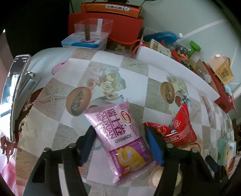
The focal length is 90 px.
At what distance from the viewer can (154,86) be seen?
174 millimetres

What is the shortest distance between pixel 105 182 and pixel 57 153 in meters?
0.078

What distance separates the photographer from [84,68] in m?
0.161

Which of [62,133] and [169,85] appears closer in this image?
[62,133]

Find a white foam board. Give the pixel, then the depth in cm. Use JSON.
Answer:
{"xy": [173, 66], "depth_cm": 21.5}

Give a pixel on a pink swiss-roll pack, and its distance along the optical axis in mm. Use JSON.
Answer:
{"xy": [118, 135], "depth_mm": 92}

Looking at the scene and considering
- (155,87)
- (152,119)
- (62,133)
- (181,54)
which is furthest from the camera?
(181,54)

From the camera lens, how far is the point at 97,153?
0.358 ft

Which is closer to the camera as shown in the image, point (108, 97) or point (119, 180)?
point (119, 180)

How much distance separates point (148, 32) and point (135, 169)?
554 mm

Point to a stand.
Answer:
(27,85)

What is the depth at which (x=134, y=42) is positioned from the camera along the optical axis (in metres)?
0.241

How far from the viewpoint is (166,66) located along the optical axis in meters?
0.220

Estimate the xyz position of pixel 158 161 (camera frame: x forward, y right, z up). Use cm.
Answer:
(6.8, 3.6, -5.3)

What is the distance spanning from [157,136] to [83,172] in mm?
106

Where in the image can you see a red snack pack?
(178, 129)

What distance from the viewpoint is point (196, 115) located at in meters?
0.174

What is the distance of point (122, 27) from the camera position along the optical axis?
24.2 centimetres

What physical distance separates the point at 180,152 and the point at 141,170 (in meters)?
0.052

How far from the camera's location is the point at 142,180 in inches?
3.93

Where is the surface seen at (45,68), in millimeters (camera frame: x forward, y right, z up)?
(153, -174, 82)
